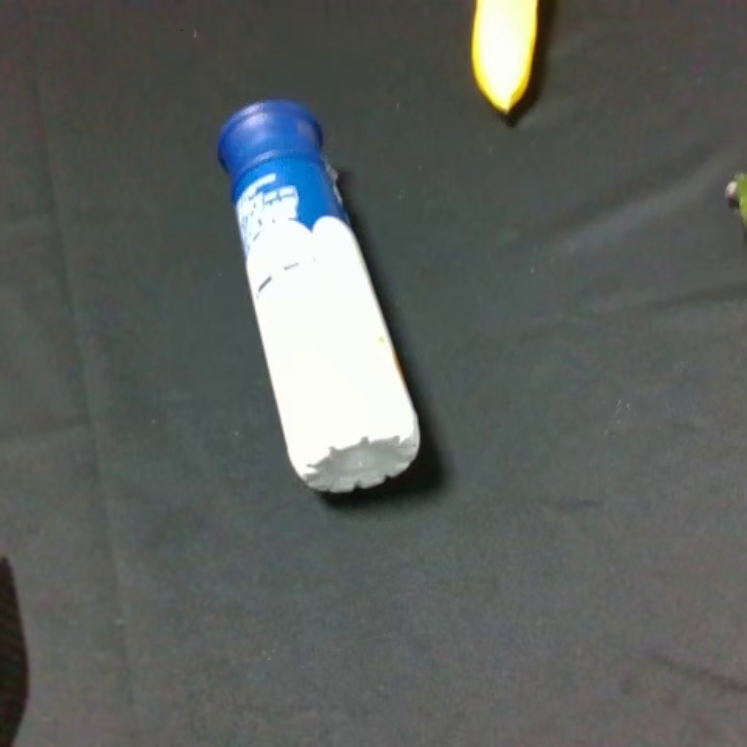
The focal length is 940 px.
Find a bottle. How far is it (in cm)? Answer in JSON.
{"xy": [341, 392], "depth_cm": 35.3}
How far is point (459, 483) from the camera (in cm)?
37.7
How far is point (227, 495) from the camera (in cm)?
37.2
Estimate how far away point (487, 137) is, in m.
0.48
